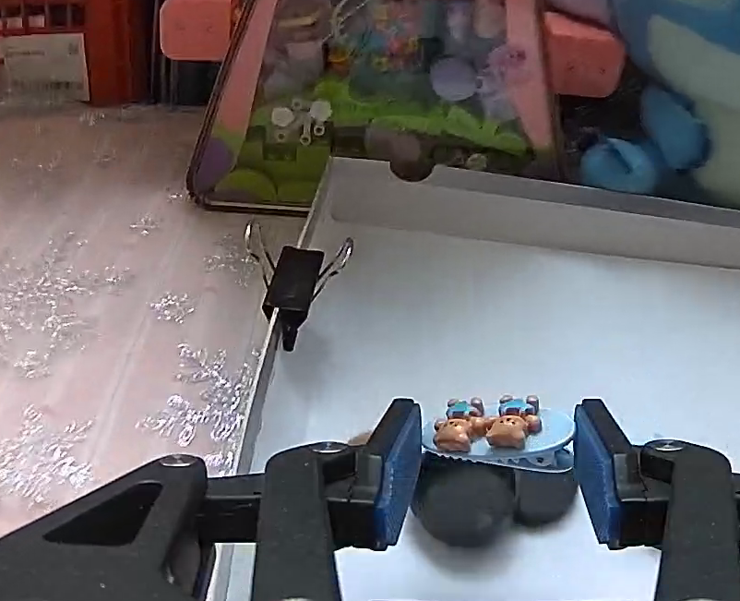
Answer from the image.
Operator: Camera-to-point at (487, 593) range? (in inches)
Robot: Approximately 7.5 inches.
Operator: Camera-to-point at (132, 498) range? (in inches)
Robot: Approximately 3.6 inches.
Operator: Camera-to-point at (518, 296) range? (in inches)
Robot: Approximately 11.5 inches.
Operator: Camera-to-point at (352, 498) range? (in inches)
Robot: Approximately 4.1 inches.
